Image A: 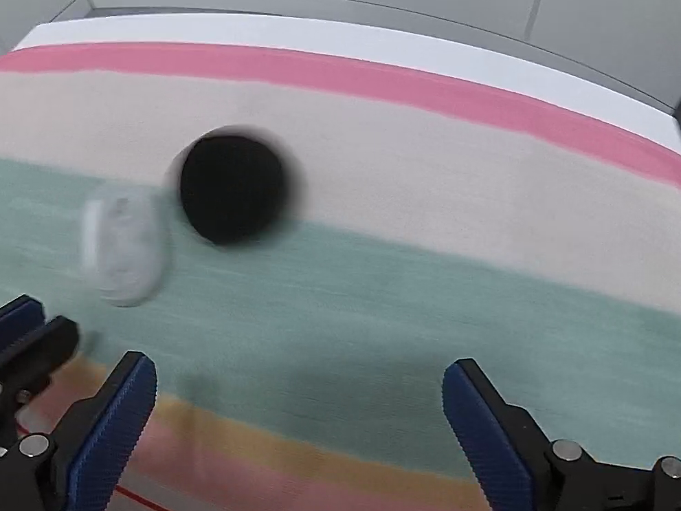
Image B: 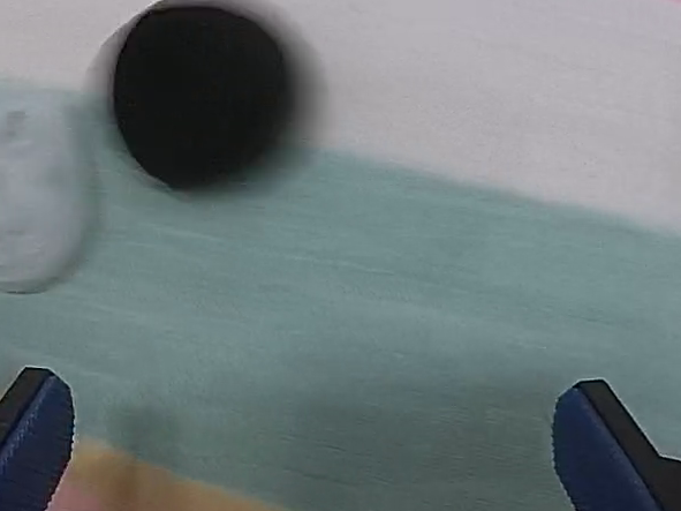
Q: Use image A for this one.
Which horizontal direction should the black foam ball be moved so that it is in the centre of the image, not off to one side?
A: right
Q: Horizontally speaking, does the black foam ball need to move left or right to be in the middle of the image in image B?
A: right
